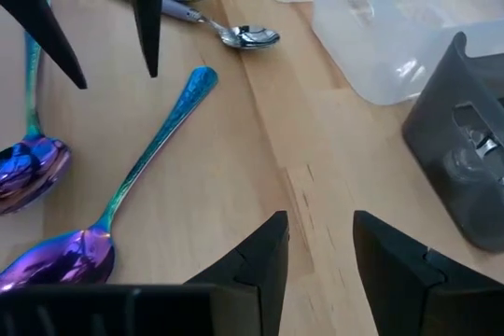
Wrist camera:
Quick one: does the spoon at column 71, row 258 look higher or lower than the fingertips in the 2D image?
In the 2D image, the spoon at column 71, row 258 appears lower than the fingertips.
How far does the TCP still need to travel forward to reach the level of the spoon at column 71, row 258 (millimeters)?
Around 25mm to go.
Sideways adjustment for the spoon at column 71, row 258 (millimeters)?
Should be 120mm left.
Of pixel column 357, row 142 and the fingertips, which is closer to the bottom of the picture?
The fingertips are nearer the bottom of the picture than pixel column 357, row 142.
